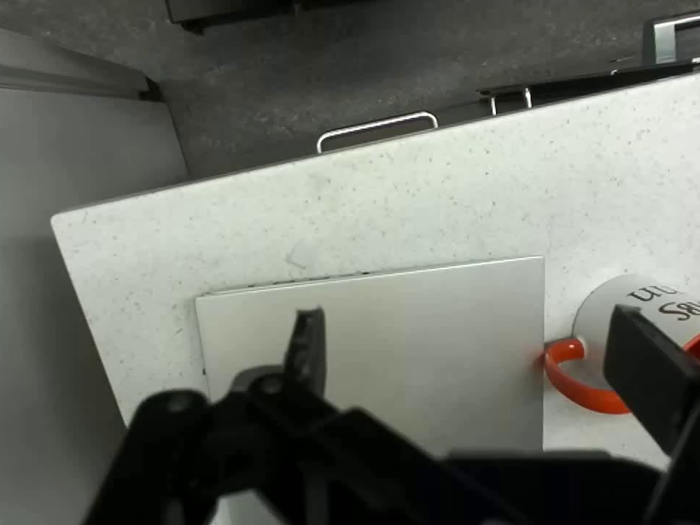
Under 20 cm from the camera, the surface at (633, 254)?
no

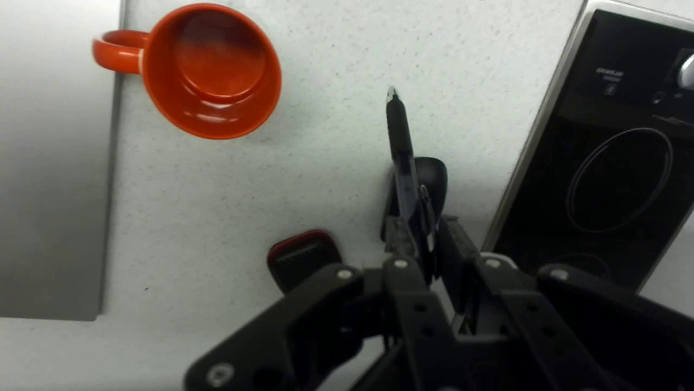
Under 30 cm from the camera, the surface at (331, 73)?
no

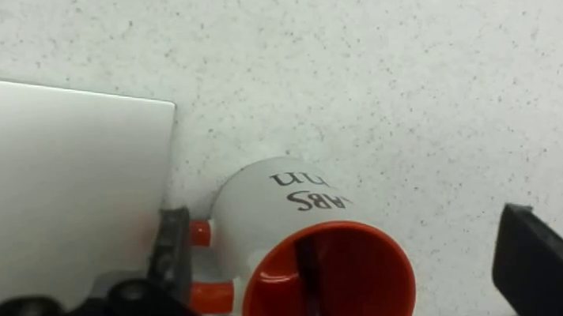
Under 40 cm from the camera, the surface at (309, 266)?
yes

